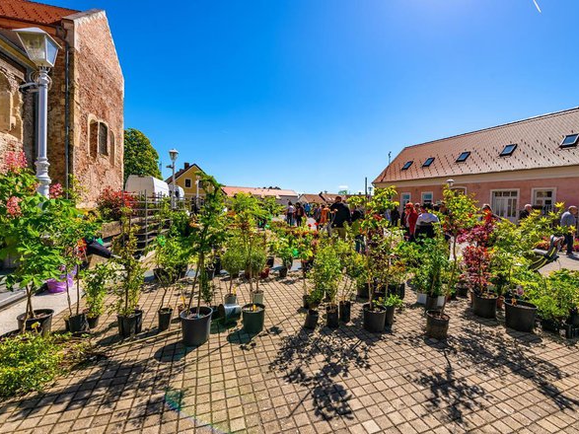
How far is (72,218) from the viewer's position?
3.36 metres

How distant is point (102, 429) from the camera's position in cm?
237

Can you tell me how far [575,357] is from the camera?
3.40 meters

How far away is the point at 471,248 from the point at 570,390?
8.25 ft

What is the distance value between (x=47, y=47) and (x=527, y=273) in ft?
30.3

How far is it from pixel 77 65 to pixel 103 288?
478 inches

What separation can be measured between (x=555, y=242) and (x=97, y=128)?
57.8ft

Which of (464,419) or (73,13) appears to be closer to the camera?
(464,419)

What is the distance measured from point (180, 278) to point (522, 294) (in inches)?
282

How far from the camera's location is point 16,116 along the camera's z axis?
9787mm

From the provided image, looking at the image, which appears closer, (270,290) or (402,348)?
(402,348)

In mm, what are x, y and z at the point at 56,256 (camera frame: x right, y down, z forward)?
(-2269, 391, 2788)

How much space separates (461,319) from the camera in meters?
4.63

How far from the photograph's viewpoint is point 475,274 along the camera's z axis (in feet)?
16.1

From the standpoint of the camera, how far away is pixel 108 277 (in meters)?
4.11

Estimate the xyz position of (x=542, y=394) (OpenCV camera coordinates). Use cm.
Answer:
(263, 184, 274)

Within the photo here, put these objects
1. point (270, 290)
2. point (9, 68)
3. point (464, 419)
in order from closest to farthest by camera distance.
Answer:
1. point (464, 419)
2. point (270, 290)
3. point (9, 68)

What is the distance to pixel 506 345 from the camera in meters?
3.71

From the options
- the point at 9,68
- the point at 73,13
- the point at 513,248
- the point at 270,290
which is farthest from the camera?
the point at 73,13

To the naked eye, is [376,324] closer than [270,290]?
Yes

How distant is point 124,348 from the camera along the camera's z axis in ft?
12.0

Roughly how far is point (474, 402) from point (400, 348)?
108 cm

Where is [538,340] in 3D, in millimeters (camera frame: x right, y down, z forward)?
(3636, 1807, 3847)
